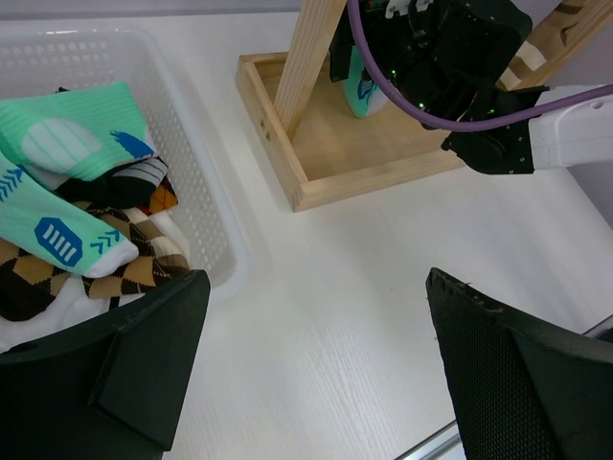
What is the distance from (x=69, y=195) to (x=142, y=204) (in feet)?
0.223

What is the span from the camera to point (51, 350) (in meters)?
0.072

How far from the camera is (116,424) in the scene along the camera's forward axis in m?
0.084

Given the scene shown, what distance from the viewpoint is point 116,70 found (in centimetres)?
45.0

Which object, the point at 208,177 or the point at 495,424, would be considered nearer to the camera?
the point at 495,424

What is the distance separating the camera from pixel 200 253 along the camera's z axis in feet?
1.357

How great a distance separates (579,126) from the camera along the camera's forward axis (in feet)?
0.982

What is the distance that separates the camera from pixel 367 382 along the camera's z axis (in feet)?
1.421

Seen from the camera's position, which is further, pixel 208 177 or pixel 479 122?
pixel 208 177

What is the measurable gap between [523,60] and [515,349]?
0.669 metres

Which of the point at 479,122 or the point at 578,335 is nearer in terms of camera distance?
the point at 578,335

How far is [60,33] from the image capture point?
15.70 inches

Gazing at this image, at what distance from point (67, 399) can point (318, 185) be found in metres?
0.416

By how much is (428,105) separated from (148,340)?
341 mm

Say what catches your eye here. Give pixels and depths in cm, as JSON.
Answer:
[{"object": "white basket", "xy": [192, 192], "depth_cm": 40.6}]

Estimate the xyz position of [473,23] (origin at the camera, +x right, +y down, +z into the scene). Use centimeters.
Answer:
(13.2, -16.8, 30.0)

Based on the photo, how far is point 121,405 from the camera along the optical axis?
0.086m

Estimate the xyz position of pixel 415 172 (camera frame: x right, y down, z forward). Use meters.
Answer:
(0.156, -0.086, 0.561)
